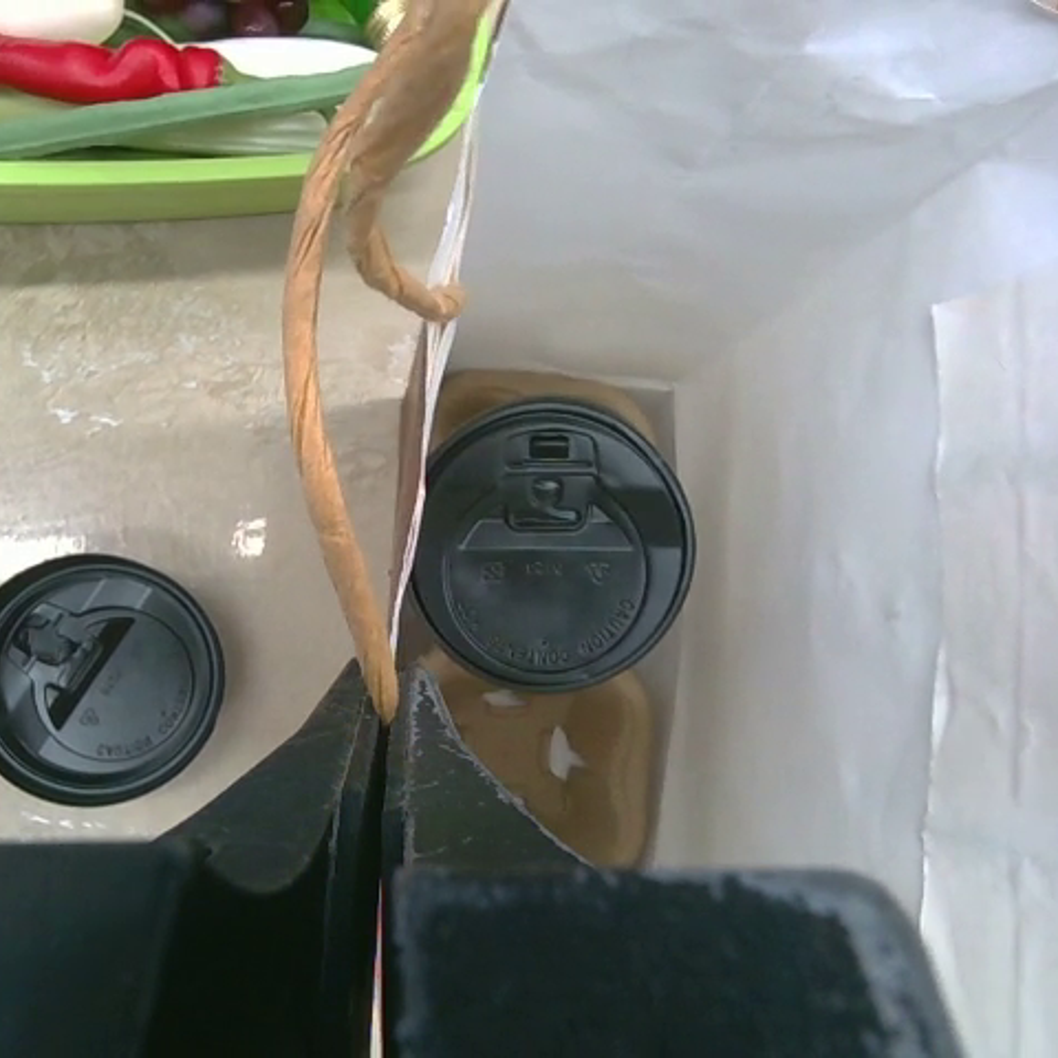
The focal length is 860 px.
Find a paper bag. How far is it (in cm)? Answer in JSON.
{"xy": [825, 225], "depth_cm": 22.3}
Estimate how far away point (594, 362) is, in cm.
32.3
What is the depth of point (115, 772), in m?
0.33
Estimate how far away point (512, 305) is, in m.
0.28
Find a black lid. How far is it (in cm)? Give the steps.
Location: (89, 666)
Endpoints: (0, 588), (179, 767)
Span in the image = sqrt((179 - 0)**2 + (767 - 588)**2) = 253 px
Real span ~ 9.4 cm
Distance = focal length * real span / span in the image = 860 * 9.4 / 253 = 32.0 cm
